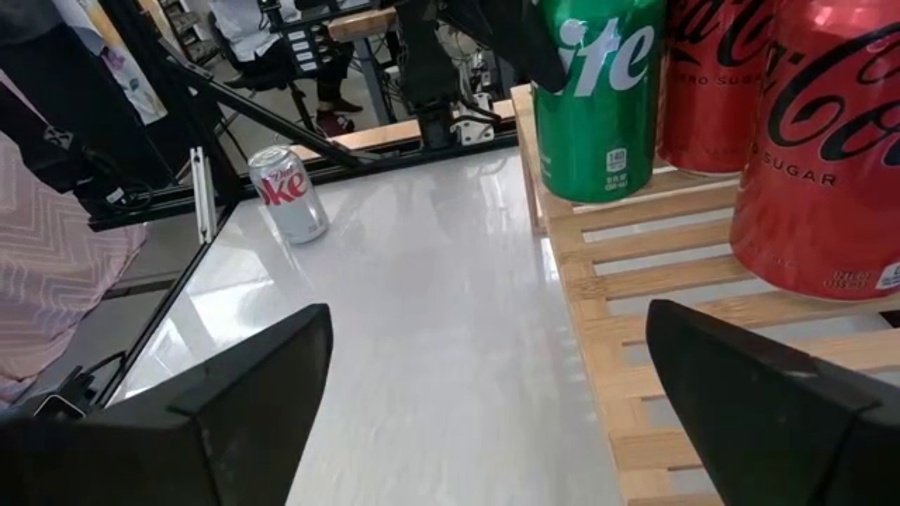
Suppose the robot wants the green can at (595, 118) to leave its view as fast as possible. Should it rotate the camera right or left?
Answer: left
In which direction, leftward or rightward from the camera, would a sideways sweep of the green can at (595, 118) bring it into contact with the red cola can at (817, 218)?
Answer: rightward
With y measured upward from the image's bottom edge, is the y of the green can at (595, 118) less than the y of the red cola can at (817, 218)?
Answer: no
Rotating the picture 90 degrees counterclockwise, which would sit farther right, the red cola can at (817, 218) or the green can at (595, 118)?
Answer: the red cola can
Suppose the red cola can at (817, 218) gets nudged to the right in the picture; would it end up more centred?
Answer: no
